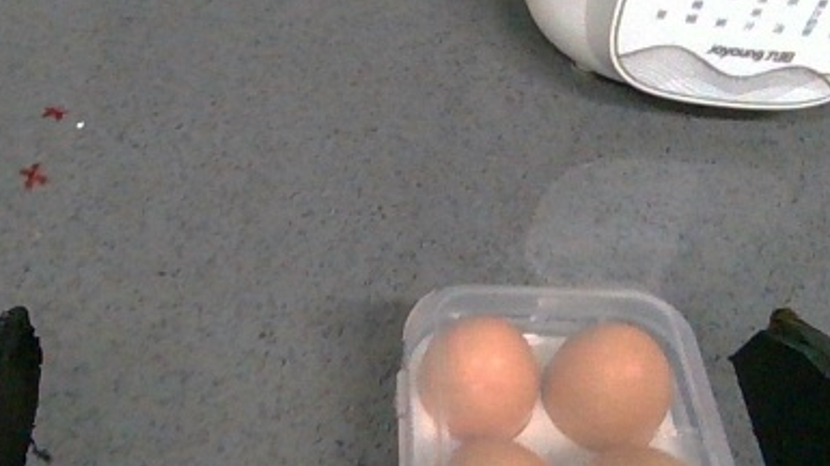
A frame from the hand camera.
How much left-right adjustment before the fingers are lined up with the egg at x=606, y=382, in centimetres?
right 9.1 cm
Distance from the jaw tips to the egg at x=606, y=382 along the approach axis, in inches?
5.3 in
